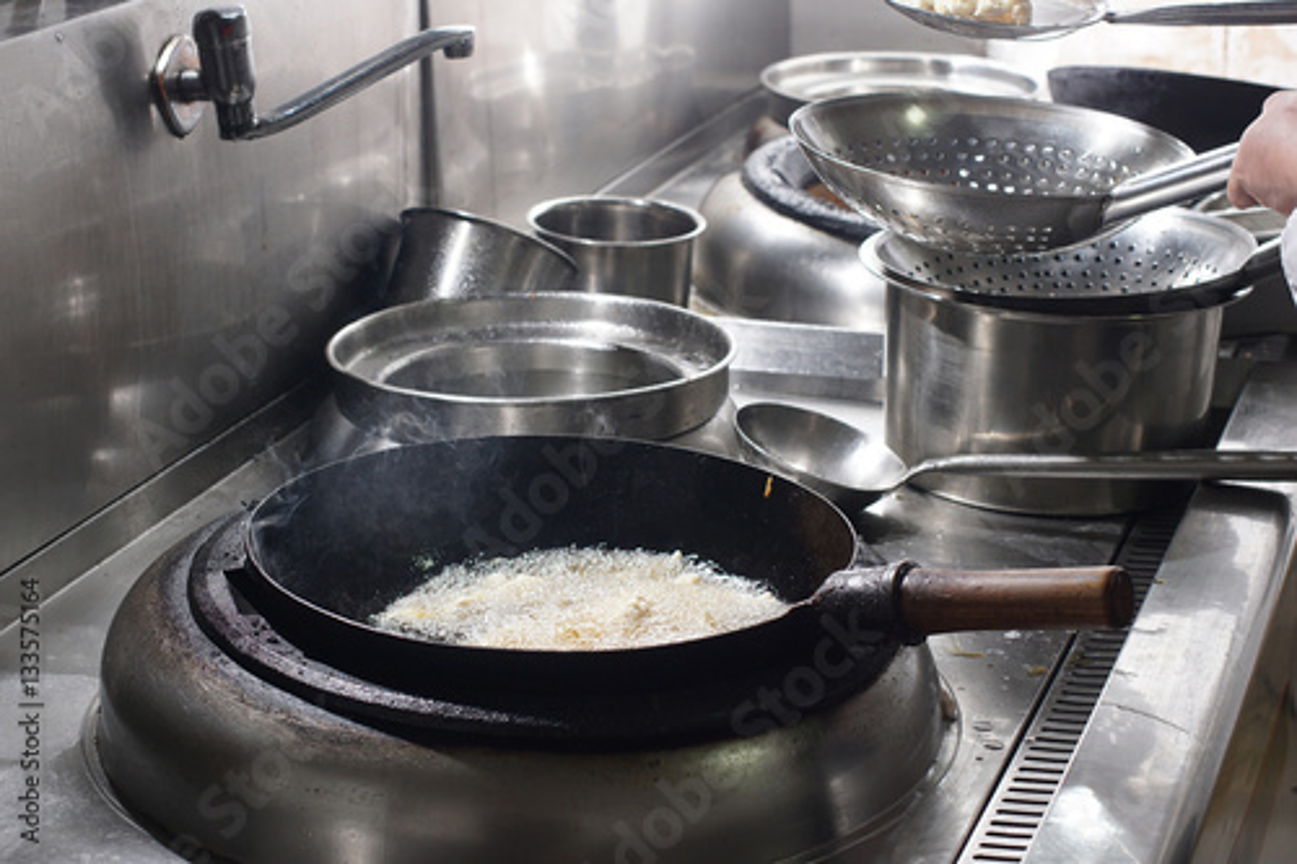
Input: Where along the depth axis is the small metal pot at (1044, 395), counting from the camera? Use m. Tell me briefly.
Output: Somewhere near 1.7 m.
Input: how far away is the wide stainless steel pan at (530, 369) from the small metal pot at (1044, 395)
Use m. Answer in a sentence.
Output: The distance is about 0.4 m.
Input: The wooden pan handle at (1015, 600) or the metal colander at (997, 167): which one is nearer the camera? Tell me briefly.
Output: The wooden pan handle, by the look of it.
Input: Need the farther of the wide stainless steel pan at (530, 369) and the soot stained pan at (610, 507) from the camera. Tell me briefly.
Output: The wide stainless steel pan.
Input: Which is nearest the camera out of the spot at pixel (1088, 460) and the spot at pixel (535, 709)? Answer in a sentence.
Output: The spot at pixel (535, 709) is nearer the lens.
